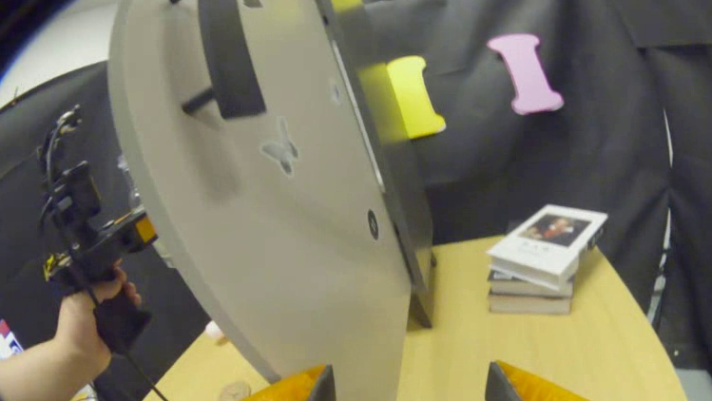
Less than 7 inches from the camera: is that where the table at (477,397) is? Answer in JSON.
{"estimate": false}
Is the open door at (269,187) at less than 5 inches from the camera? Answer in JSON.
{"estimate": false}
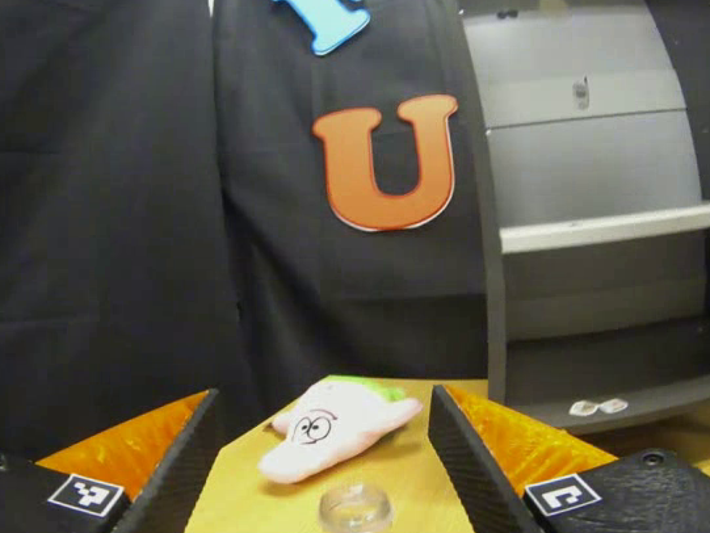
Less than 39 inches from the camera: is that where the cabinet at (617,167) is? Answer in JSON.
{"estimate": true}
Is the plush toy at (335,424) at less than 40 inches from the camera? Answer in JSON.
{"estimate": true}
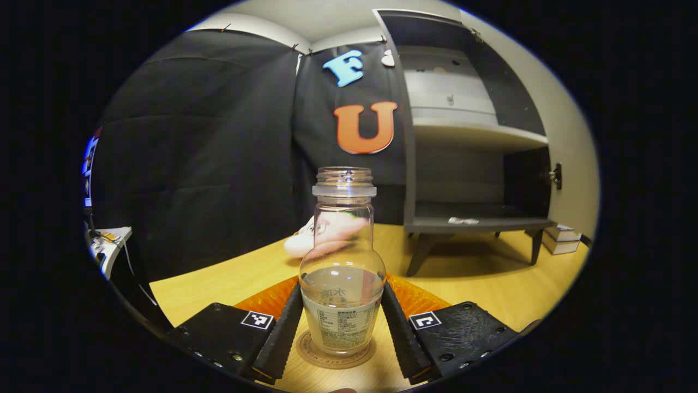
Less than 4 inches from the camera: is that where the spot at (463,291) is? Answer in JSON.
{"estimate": false}
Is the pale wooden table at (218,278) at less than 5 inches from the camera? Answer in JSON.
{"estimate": false}
